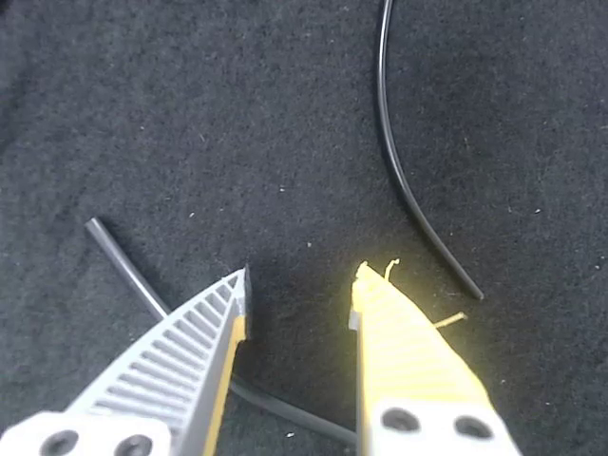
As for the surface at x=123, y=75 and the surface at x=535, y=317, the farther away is the surface at x=535, y=317.
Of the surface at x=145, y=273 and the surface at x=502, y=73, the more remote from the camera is the surface at x=502, y=73.
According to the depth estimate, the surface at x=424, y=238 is 0.14 m from the camera.
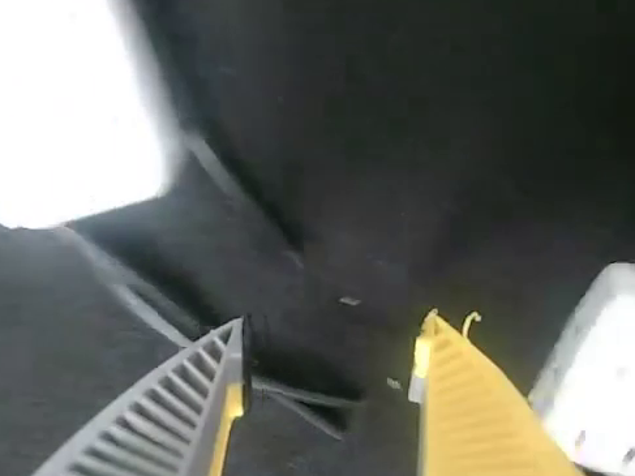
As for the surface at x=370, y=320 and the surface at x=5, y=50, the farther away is the surface at x=370, y=320.
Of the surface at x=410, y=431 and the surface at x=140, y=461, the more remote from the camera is the surface at x=410, y=431.
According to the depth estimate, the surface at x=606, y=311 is 0.12 m from the camera.
